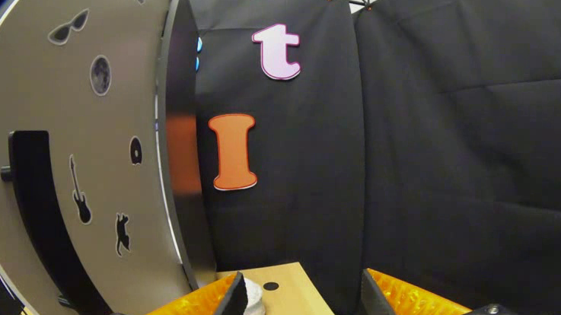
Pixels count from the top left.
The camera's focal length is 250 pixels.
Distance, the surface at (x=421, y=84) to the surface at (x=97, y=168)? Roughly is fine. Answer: 98 cm
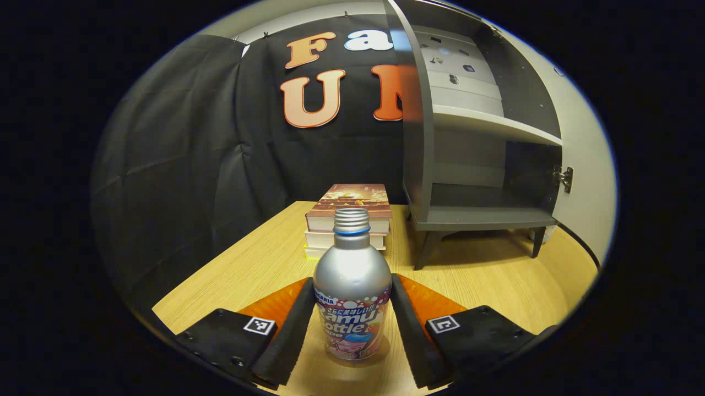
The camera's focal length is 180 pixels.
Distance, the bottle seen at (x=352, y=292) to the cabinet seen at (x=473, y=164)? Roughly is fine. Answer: 58 cm
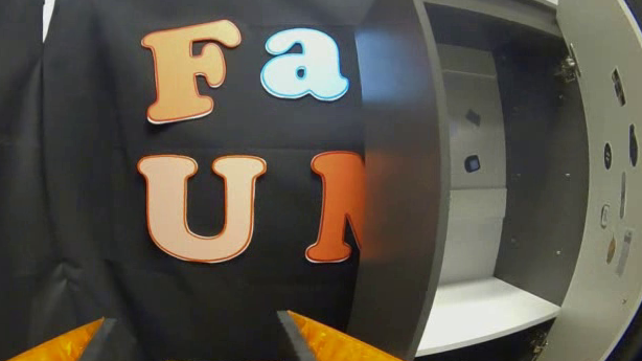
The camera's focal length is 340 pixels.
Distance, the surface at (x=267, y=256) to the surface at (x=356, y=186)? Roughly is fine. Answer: 30 cm
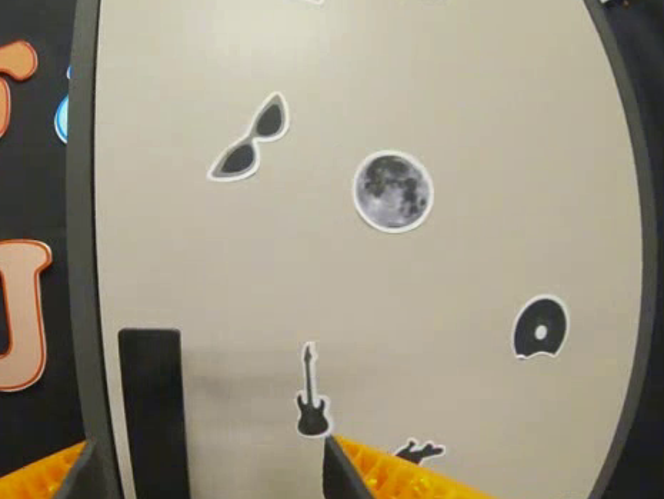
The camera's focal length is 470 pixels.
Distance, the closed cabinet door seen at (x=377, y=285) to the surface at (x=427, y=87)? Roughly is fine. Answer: 14 cm
